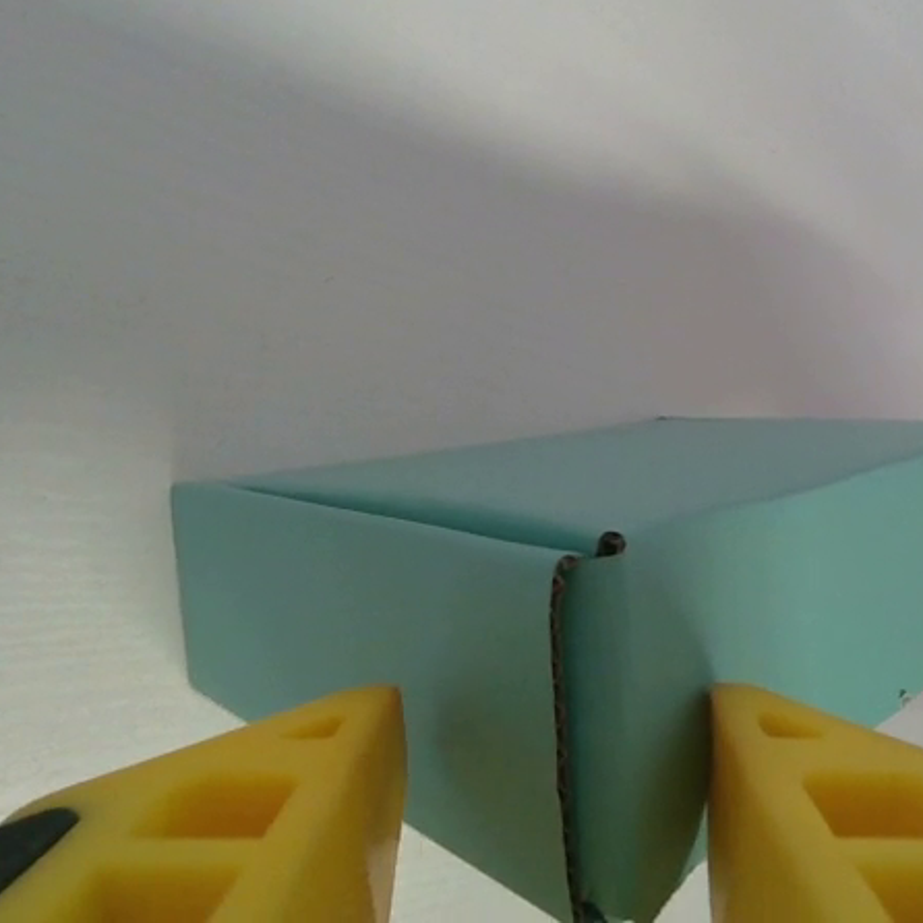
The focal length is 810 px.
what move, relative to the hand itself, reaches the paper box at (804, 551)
I can touch the paper box at (804, 551) with my fingertips by moving 0.032 m to the right, 0.010 m up and 0.021 m forward.

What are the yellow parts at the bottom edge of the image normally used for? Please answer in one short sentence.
They are normally used for gripping and holding objects.

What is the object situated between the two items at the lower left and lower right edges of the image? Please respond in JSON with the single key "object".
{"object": "cardboard box"}

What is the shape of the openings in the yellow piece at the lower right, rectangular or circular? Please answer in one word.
Rectangular

